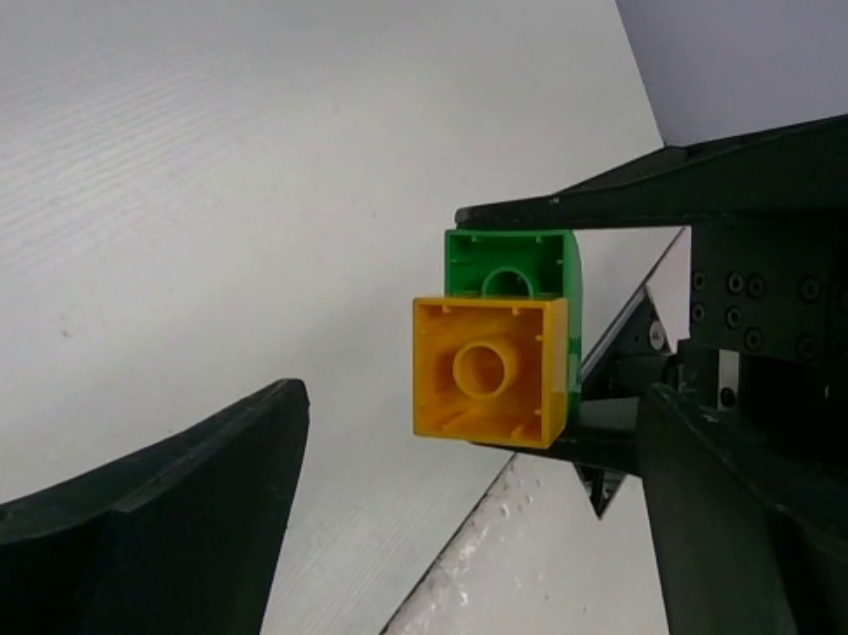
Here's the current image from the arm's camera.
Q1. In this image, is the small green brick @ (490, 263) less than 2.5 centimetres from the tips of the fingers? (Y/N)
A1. N.

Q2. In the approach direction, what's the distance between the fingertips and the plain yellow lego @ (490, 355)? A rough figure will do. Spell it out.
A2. One centimetre.

